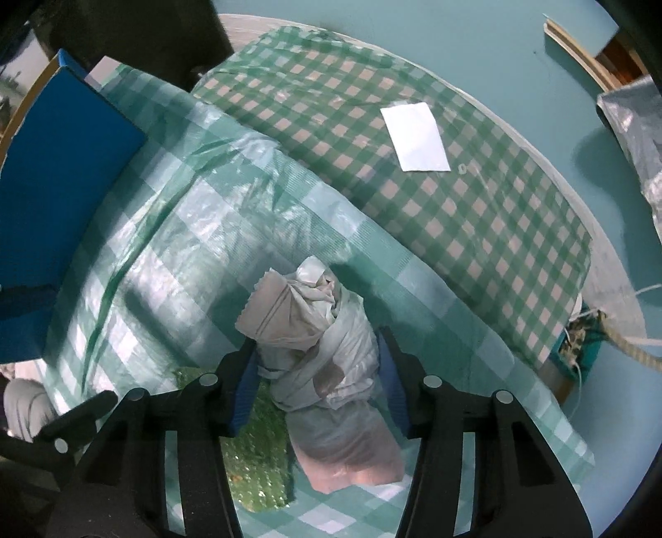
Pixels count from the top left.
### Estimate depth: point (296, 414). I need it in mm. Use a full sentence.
Point (296, 414) lies at roughly 97 mm from the camera.

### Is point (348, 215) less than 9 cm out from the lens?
Nope.

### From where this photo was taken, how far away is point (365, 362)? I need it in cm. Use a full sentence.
The estimated depth of point (365, 362) from the camera is 10.1 cm.

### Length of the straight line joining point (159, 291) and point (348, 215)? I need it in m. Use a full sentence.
distance from point (159, 291) to point (348, 215) is roughly 0.132 m

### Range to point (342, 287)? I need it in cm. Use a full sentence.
From the viewpoint of this photo, point (342, 287) is 11.2 cm away.

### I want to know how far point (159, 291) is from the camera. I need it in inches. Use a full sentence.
The distance between the lens and point (159, 291) is 5.8 in.

